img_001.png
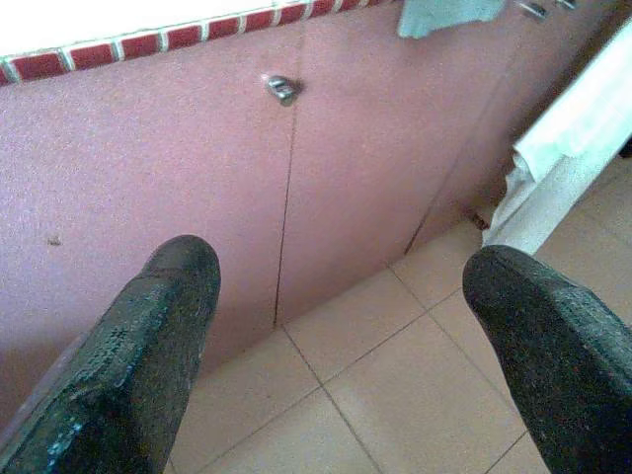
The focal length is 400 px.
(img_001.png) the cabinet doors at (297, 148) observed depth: 40 centimeters
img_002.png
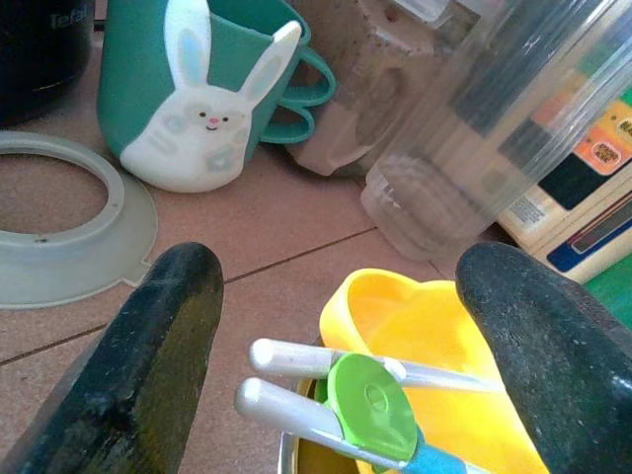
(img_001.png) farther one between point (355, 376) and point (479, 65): point (355, 376)
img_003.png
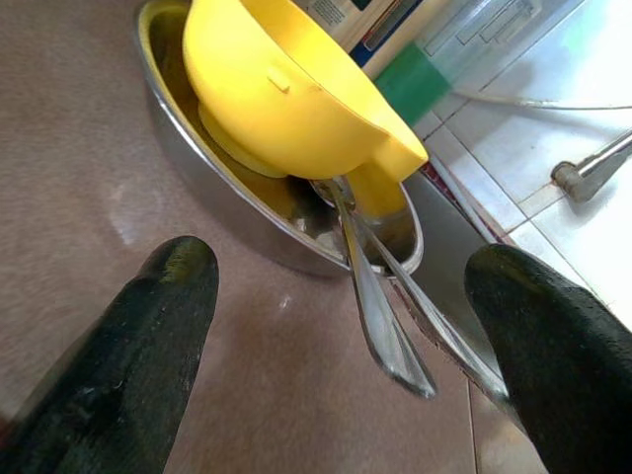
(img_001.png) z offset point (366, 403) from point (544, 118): 15 centimeters
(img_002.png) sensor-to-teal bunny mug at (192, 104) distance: 16 centimeters
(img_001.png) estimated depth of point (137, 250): 37 centimeters
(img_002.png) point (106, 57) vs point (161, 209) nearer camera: point (106, 57)
